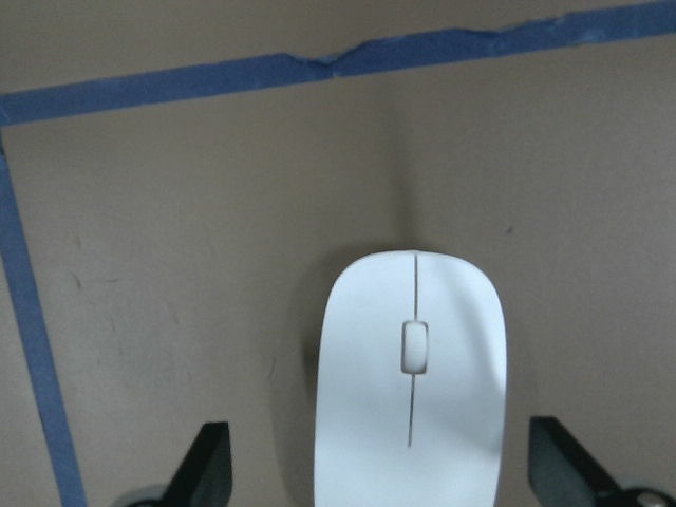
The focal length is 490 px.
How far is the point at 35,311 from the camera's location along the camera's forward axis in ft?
0.564

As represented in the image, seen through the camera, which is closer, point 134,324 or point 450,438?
point 450,438

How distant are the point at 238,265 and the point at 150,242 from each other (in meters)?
0.031

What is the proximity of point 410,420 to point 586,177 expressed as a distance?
95mm

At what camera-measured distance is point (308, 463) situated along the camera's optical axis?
179 millimetres

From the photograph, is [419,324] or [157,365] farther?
[157,365]

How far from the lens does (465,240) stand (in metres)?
0.162

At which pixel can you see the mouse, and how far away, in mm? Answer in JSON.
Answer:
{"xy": [412, 392], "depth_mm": 150}

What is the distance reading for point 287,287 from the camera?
0.549ft

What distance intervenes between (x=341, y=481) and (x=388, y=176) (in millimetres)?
98

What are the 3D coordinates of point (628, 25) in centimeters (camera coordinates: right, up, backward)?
(8.8, 7.0, -14.9)

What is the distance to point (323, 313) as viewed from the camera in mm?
168

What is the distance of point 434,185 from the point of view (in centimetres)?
15.9

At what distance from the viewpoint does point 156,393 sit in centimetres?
17.6

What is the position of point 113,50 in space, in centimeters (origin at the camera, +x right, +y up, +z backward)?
(-7.2, 6.5, -15.6)

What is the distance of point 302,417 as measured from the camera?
0.576 ft

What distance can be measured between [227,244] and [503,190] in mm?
92
